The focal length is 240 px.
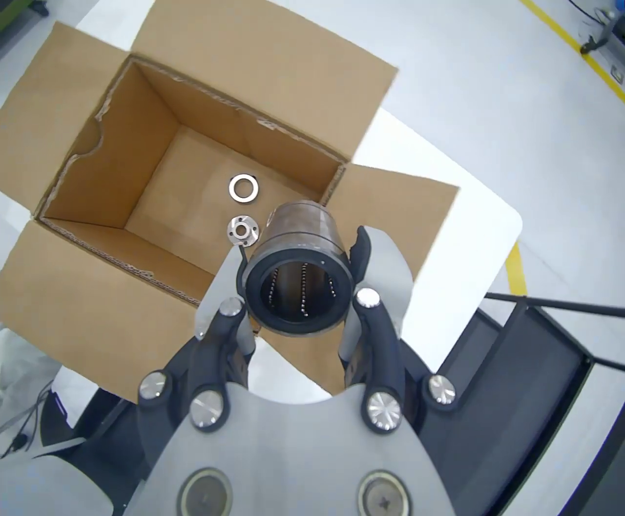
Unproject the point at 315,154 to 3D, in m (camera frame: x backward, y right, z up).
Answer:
(-0.293, 0.017, 0.119)

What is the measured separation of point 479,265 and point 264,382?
1.601 ft

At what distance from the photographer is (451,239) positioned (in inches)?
17.90

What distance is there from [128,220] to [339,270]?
17.74 inches

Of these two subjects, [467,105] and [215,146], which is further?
[467,105]

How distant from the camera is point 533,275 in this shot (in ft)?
3.681

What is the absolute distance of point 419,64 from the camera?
1.159 meters

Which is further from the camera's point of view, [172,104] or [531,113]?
[531,113]

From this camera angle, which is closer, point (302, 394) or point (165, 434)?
point (165, 434)

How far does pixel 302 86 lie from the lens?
26.3 cm

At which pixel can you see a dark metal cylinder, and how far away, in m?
(302, 235), 0.101 m

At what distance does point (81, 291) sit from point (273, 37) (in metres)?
0.362

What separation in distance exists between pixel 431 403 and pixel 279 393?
437 mm

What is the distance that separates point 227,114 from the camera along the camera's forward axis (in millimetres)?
303

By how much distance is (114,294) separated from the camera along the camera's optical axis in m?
0.251

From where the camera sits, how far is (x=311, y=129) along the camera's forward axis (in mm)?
269

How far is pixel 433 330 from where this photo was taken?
44.7 centimetres

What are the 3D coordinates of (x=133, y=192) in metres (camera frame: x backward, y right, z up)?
(-0.386, -0.285, 0.095)
